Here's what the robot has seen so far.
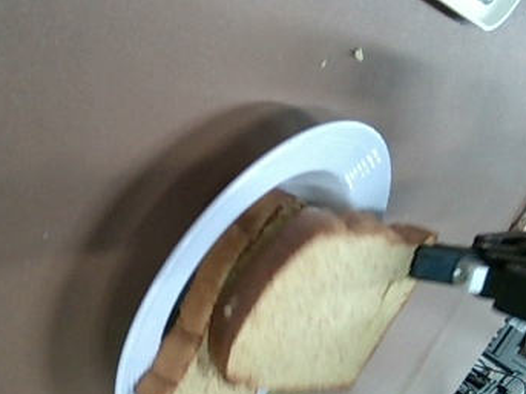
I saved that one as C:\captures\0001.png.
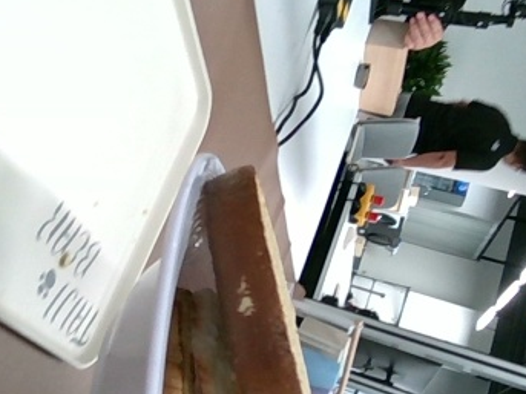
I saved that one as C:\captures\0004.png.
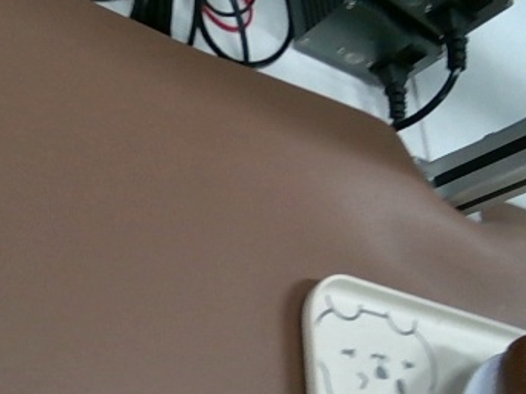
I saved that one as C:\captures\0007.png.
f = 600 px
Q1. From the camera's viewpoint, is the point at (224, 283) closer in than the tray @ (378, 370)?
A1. yep

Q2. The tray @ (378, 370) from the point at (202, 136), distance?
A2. That's roughly 18.2 centimeters.

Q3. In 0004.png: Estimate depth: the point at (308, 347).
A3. 124.1 centimeters from the camera.

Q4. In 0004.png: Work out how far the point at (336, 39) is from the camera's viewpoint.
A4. 113.4 centimeters from the camera.

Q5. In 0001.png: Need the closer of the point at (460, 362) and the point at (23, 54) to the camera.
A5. The closer one is the point at (23, 54).

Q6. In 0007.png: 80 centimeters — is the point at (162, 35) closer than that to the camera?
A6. yep

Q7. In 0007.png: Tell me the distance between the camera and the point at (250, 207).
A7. That's 36.5 centimeters.

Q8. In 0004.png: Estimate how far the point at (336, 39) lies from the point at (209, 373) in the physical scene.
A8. Roughly 102.8 centimeters in a straight line.

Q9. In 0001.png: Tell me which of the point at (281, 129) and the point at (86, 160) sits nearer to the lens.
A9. Looks like the point at (86, 160).

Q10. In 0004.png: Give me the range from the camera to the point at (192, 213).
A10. That's 19.0 centimeters.

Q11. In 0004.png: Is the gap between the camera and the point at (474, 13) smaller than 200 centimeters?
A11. yep

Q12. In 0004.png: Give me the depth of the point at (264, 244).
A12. Maybe 18.7 centimeters.

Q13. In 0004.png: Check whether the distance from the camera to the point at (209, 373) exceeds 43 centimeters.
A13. nope

